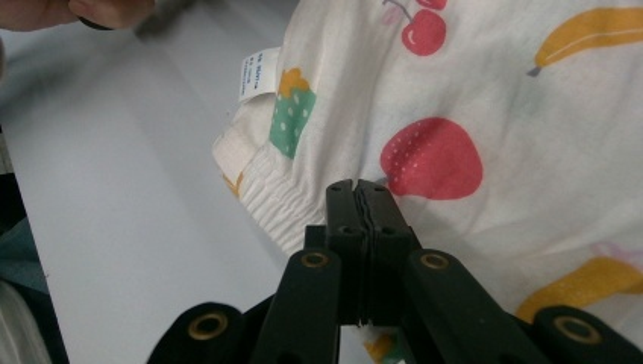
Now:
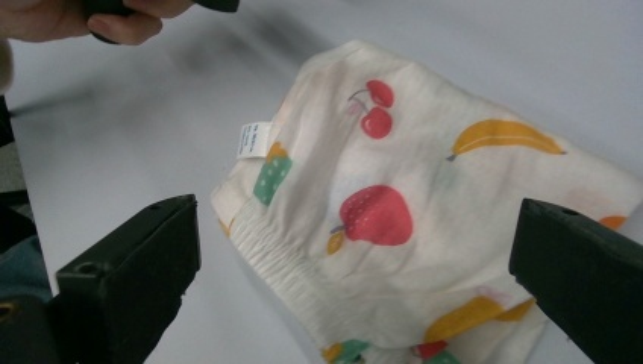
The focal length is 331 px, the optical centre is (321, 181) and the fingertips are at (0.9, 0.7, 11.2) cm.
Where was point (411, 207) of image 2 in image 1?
[479, 144]
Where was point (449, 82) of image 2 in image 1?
out of view
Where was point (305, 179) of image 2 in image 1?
[335, 118]
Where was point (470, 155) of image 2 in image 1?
[565, 65]
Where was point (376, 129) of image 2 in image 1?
[424, 42]
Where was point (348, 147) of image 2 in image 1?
[386, 71]
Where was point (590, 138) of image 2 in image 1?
out of view
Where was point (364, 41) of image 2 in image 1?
out of view
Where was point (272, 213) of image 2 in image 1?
[298, 168]
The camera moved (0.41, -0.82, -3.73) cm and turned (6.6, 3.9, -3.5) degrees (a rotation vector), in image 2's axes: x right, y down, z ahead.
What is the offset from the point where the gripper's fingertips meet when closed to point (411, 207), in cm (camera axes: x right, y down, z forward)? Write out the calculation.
Match in image 1: (479, 144)
Lens distortion: small
Without the rotation = (479, 144) rotated by (-6.6, -3.9, 3.5) degrees = (452, 191)
Disparity in x = 452 - 411 = 41 px
Pixels from centre = 452 - 321 = 131 px
Depth = (focal length * move right - pixels from centre * move ahead) / disparity = (331 * 0.41 - 131 * (-3.73)) / 41 = (135.71 - (-488.63)) / 41 = 624.34 / 41 = 15.2 cm
Right of the camera = (x - centre x) * depth / focal length = (411 - 321) * 15.2 / 331 = 4.1 cm
Down from the camera = (y - centre y) * depth / focal length = (207 - 181) * 15.2 / 331 = 1.2 cm
Offset = (right, down, depth) - fingertips = (4.1, 1.2, 15.2) - (0.9, 0.7, 11.2) = (3.2, 0.5, 4.0) cm
Between the fingers? no
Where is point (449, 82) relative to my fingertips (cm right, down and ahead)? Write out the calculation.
Match in image 1: out of view, so can't triangulate
Depth by eye ≈ 16.7 cm
Right of the camera = (x - centre x) * depth / focal length = (449 - 321) * 16.7 / 331 = 6.5 cm
Down from the camera = (y - centre y) * depth / focal length = (82 - 181) * 16.7 / 331 = -5.0 cm
Offset = (right, down, depth) - fingertips = (6.5, -5.0, 16.7) - (0.9, 0.7, 11.2) = (5.6, -5.7, 5.5) cm
Between the fingers? no
